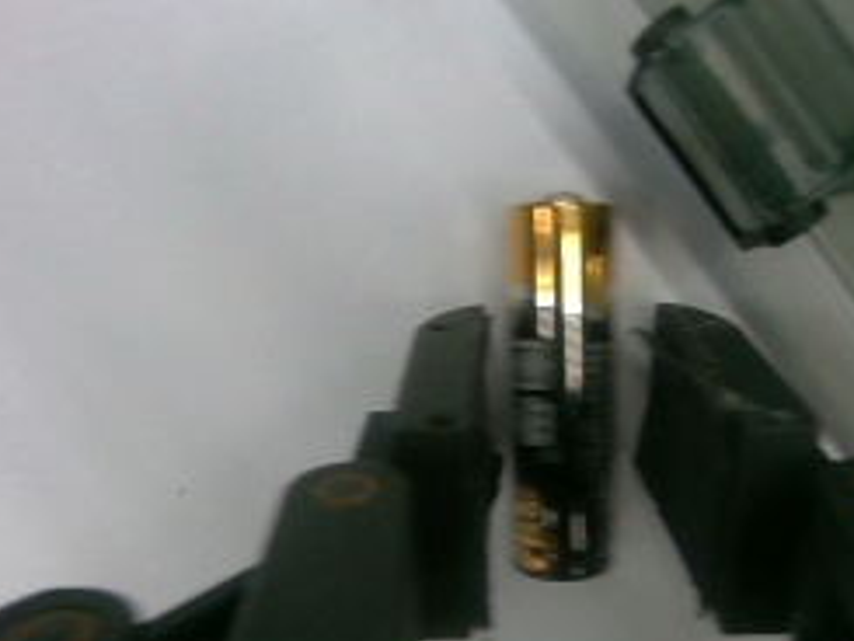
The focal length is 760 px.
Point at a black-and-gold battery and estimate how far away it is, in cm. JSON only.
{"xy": [559, 224], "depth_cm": 8.5}
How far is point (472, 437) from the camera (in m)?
0.074
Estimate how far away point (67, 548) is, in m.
0.116
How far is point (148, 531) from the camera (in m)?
0.115
